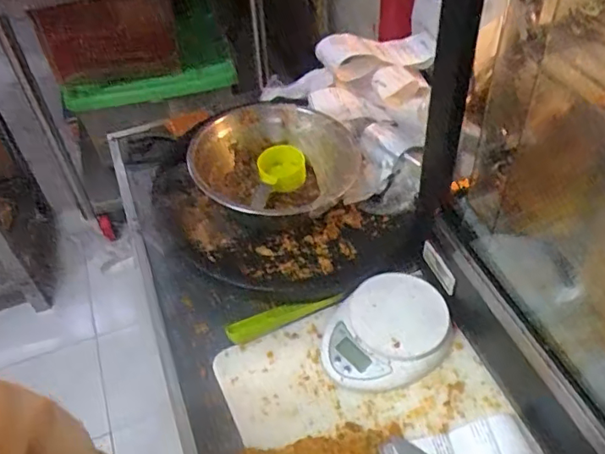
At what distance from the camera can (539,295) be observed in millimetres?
600

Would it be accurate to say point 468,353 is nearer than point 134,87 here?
Yes

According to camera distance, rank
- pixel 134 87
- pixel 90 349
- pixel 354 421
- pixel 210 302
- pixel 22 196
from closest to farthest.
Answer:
pixel 354 421
pixel 210 302
pixel 134 87
pixel 90 349
pixel 22 196

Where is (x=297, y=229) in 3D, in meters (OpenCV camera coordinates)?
(-0.006, 0.004, 0.699)

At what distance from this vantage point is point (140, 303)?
1.65 m

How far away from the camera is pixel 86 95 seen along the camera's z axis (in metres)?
1.65

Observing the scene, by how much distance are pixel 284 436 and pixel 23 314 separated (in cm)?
136.3

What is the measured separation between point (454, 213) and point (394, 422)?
0.750 ft

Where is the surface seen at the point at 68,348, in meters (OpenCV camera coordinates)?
(-0.697, 0.361, 1.633)

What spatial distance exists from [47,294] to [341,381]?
53.93 inches

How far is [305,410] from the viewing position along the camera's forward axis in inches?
22.18

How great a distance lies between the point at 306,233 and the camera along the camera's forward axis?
700 millimetres

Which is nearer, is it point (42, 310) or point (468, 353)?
point (468, 353)

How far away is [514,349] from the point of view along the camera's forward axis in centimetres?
59.1

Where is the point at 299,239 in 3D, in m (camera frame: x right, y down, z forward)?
(-0.003, 0.015, 0.686)

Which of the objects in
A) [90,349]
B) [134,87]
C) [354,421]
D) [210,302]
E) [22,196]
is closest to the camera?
[354,421]

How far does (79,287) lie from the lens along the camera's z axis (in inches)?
67.27

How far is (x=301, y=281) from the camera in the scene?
647 millimetres

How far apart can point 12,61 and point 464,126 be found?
1.50 m

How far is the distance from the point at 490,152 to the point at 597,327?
215 millimetres

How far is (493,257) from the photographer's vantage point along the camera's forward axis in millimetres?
612

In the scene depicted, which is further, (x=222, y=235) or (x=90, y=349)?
(x=90, y=349)

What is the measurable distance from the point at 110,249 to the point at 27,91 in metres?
0.56
